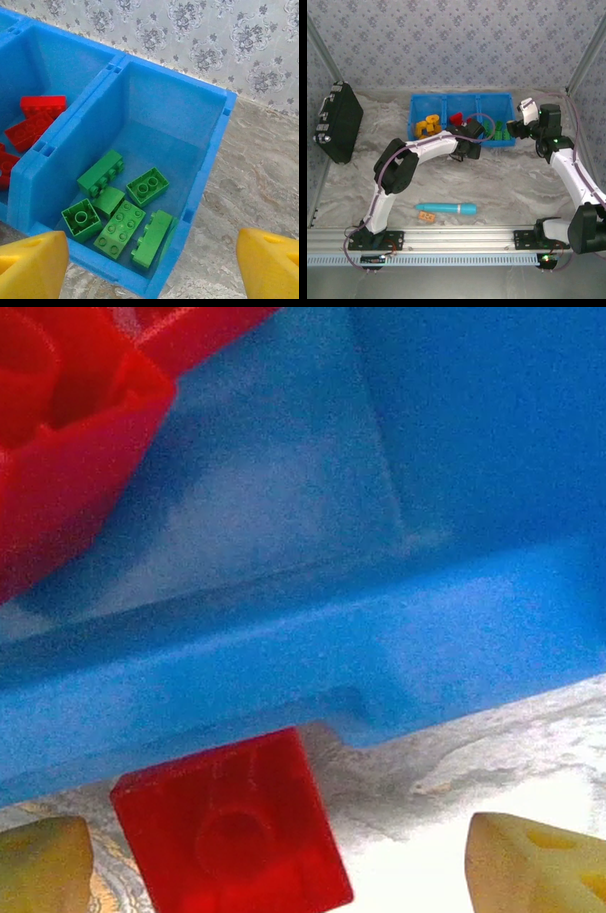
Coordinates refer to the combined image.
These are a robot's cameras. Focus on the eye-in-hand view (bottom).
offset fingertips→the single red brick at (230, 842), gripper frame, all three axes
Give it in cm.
0.8 left / 0.0 up / 0.1 forward
